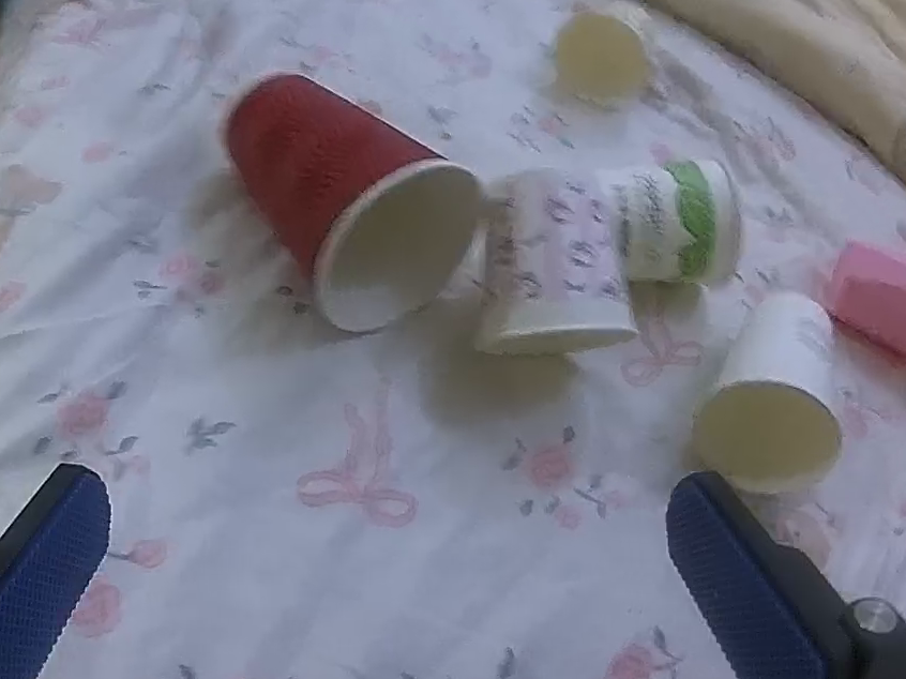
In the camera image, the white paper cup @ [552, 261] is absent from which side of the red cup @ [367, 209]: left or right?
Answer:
left
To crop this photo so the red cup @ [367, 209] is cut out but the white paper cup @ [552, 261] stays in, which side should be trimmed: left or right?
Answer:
left
